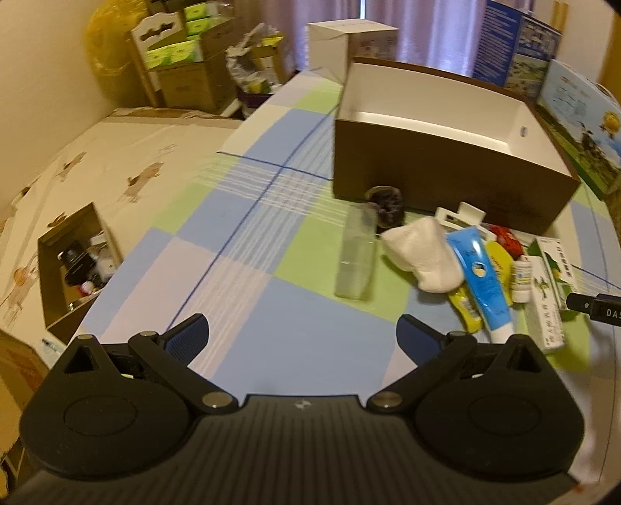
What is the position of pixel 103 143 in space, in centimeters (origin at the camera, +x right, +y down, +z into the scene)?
(-95.8, -49.7, 107.1)

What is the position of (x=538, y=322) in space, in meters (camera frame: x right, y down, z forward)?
(0.272, 0.087, 0.246)

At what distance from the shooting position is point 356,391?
0.808ft

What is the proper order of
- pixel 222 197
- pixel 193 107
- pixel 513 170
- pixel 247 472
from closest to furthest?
1. pixel 247 472
2. pixel 513 170
3. pixel 222 197
4. pixel 193 107

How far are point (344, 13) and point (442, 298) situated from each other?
5.116 feet

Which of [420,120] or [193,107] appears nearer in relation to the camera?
[420,120]

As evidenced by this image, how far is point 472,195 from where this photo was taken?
325mm

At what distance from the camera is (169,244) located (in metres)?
0.353

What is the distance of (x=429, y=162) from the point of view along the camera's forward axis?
0.306 meters

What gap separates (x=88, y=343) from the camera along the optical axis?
7.2 centimetres

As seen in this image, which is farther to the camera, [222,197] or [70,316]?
[70,316]

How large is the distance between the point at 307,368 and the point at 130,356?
209 millimetres

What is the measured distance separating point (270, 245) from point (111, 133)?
4.281 feet

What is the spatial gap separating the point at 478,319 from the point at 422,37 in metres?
1.498

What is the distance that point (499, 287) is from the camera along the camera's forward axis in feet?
0.883

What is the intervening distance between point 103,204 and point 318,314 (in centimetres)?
90.8

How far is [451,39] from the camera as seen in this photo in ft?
3.443

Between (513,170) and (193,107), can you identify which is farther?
(193,107)

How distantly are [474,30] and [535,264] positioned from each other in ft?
4.576

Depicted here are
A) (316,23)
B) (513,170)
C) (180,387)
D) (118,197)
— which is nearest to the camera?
(180,387)

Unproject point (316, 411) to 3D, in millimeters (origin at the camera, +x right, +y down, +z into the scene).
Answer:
(3, 36, 57)

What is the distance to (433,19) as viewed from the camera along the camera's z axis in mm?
1006

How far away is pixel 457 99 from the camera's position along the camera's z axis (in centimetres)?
43.6
